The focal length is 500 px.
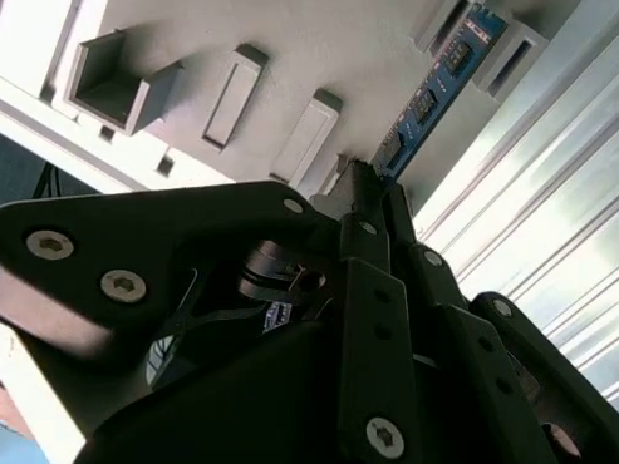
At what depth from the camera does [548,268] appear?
315 millimetres

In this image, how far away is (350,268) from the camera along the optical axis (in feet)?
0.331

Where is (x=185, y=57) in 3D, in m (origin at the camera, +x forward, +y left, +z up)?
(0.275, 0.068, 0.096)

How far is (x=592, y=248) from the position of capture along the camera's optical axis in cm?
30.3

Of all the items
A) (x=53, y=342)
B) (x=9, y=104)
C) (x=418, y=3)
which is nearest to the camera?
(x=53, y=342)

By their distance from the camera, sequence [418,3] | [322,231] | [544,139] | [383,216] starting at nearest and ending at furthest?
[322,231], [383,216], [418,3], [544,139]

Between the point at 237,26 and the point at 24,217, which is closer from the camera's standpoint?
the point at 24,217

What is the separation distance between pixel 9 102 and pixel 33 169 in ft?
3.723

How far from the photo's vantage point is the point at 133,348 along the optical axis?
0.074 metres

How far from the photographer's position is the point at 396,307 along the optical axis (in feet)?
0.314

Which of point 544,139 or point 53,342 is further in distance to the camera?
point 544,139

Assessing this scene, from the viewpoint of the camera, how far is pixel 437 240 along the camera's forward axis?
0.316 meters

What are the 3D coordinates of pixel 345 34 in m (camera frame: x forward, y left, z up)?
(0.257, -0.019, 0.103)

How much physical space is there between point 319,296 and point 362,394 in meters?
0.038

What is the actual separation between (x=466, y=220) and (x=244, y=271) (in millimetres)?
224

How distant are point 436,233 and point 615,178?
10.8cm

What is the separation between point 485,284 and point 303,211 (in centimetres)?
23.9

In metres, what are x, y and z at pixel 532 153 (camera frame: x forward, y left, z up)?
(0.279, -0.129, 0.045)

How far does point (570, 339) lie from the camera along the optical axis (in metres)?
0.340

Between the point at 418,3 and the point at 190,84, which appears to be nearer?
the point at 418,3

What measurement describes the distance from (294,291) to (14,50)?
275mm

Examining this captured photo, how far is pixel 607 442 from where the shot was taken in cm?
9.1

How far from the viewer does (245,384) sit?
0.074 m
